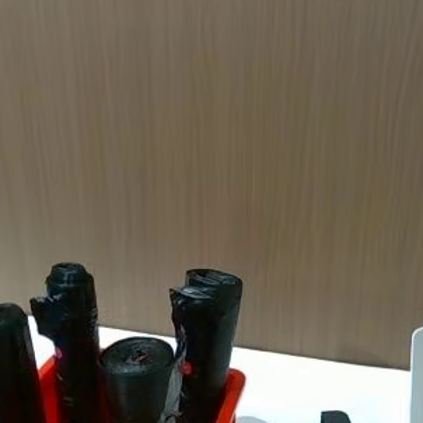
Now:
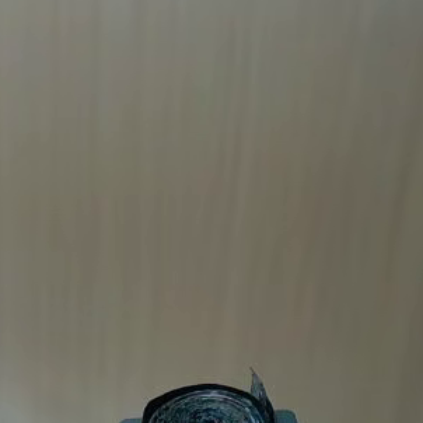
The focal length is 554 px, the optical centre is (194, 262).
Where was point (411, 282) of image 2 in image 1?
out of view
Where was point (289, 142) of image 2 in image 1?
out of view
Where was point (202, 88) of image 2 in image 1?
out of view
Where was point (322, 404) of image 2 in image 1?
out of view
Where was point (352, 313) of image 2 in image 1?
out of view
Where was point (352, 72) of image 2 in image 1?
out of view
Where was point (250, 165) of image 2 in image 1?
out of view
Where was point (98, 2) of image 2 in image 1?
out of view
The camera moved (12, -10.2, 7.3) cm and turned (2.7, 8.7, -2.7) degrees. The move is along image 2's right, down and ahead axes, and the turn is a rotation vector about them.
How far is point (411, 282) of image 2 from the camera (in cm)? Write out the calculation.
Same point in image 1: out of view, so can't triangulate
Depth ≈ 44.6 cm
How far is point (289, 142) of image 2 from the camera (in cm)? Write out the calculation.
Same point in image 1: out of view, so can't triangulate
Depth ≈ 43.1 cm
